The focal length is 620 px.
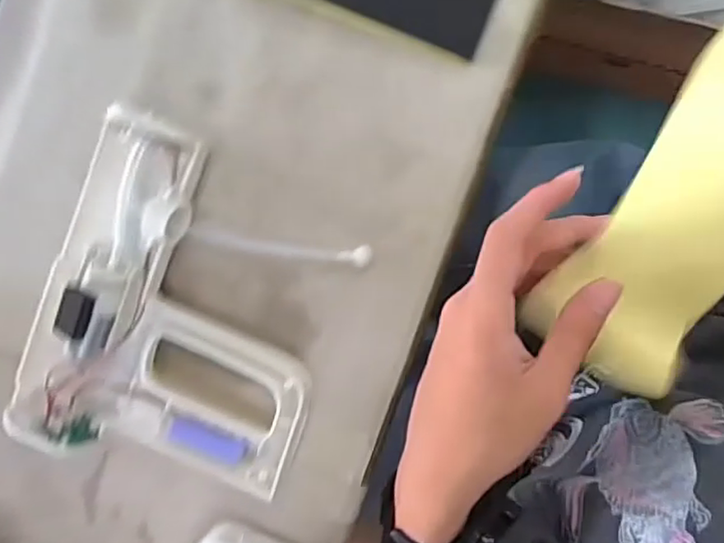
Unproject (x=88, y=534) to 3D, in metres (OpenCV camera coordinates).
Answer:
(-0.186, 0.184, 0.486)

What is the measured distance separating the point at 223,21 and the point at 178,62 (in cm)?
4.1

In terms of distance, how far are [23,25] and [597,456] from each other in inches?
18.11

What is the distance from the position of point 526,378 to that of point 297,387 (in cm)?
17.9

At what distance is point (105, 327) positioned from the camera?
1.427ft

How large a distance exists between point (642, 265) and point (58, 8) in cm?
41.0

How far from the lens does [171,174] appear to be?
1.398ft

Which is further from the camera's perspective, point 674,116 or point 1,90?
point 1,90

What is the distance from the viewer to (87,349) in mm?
438

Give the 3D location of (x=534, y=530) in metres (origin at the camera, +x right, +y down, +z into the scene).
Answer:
(0.088, 0.130, 0.308)

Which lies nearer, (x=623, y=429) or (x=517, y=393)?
(x=517, y=393)

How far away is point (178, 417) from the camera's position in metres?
0.432

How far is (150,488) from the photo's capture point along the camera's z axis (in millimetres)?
472

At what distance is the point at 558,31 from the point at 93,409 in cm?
70.1

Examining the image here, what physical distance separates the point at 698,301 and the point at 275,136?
289 mm

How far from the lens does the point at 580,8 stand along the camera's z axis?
0.789 m

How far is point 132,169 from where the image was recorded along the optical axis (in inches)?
16.59

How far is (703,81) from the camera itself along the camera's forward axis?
0.308 metres

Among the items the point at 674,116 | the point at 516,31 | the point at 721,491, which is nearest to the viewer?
the point at 721,491

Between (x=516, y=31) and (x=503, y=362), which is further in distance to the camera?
(x=516, y=31)

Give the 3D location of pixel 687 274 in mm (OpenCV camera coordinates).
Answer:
(186, 2, 330)

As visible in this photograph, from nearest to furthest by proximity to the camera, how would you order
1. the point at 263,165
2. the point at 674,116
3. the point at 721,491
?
the point at 721,491 → the point at 674,116 → the point at 263,165

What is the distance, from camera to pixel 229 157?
0.439 m
